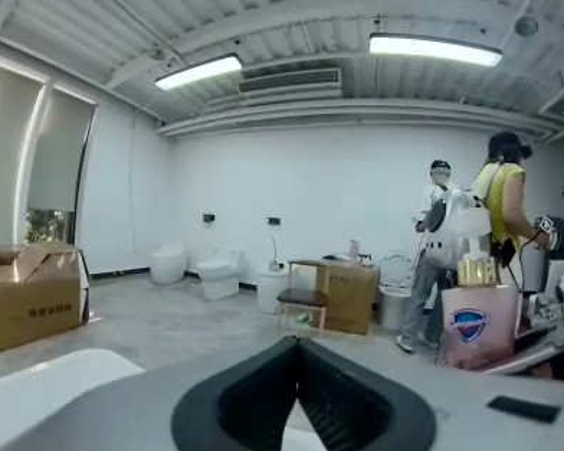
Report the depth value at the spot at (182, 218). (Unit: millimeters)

That's 3739 millimeters.

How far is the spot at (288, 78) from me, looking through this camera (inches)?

It's about 89.1 inches away.

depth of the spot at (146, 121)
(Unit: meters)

Approximately 3.312 meters.

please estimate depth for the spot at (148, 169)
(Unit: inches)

It's about 136.7 inches away.

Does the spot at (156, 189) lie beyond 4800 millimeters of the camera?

No.

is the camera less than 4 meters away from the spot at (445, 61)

Yes.

